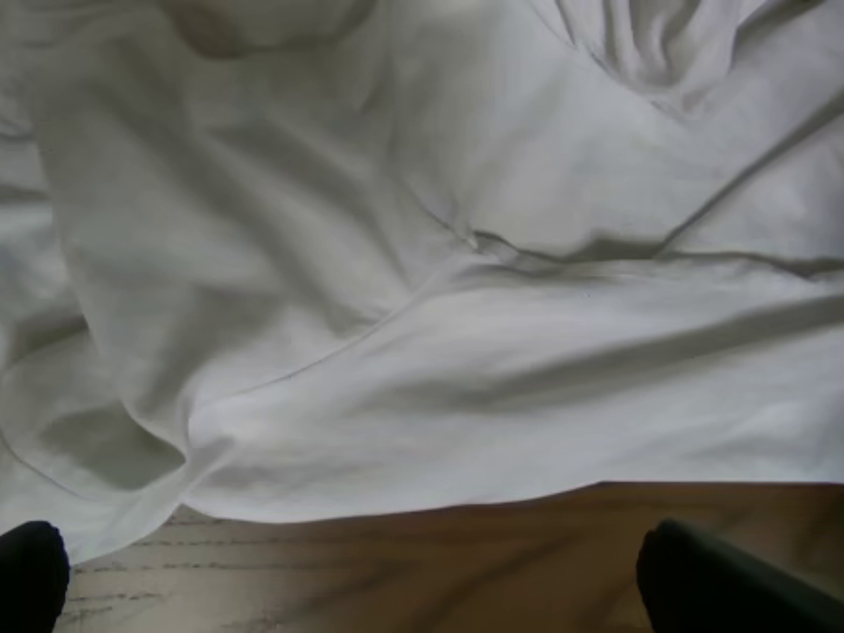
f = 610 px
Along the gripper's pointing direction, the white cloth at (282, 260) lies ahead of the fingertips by 5.2 in.
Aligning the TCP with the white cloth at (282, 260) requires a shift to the left.
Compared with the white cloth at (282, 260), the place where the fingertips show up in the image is lower.
